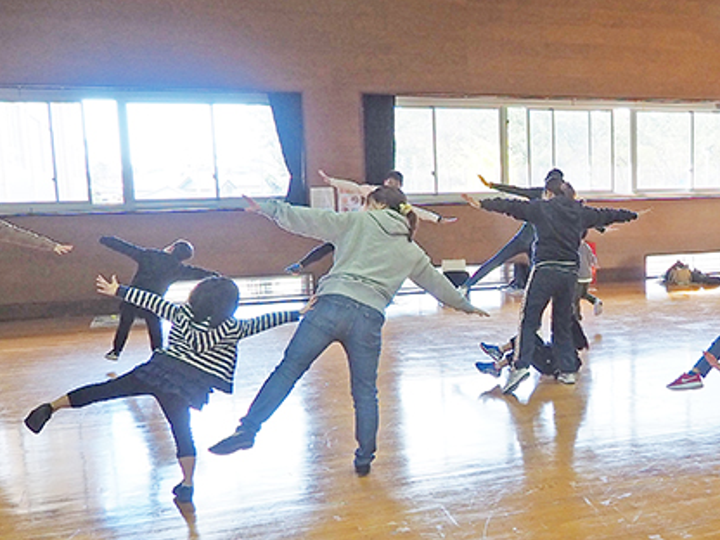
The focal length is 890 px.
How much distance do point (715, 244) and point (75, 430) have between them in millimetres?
9063

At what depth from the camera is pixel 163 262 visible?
6363mm

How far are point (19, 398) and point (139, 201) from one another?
4.46m

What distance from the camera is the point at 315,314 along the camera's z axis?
4.27 m

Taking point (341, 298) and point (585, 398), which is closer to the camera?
point (341, 298)

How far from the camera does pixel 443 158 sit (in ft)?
36.3

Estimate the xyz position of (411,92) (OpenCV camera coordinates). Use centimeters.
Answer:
(66, -209, 1077)

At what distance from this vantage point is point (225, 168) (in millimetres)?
10696

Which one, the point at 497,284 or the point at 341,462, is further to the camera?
the point at 497,284

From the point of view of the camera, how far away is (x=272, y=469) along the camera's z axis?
4369mm

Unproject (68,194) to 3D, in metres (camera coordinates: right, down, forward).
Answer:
(-2.93, -0.77, 10.35)

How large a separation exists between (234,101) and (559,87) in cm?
390

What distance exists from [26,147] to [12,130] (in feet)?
0.68

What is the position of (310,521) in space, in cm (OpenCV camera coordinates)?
(-18, 101, 366)

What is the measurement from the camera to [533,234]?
19.4 ft

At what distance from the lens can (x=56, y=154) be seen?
1030cm

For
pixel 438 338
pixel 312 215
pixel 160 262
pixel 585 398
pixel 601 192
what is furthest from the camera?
pixel 601 192

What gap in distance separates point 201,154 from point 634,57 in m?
5.49

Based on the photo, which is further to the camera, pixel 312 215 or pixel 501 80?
pixel 501 80

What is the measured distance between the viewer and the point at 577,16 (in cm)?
1109

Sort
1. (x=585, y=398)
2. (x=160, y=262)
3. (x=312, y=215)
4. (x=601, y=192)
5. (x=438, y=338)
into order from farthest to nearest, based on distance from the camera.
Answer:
(x=601, y=192), (x=438, y=338), (x=160, y=262), (x=585, y=398), (x=312, y=215)

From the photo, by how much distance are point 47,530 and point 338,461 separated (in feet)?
4.13

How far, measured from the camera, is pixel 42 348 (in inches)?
326
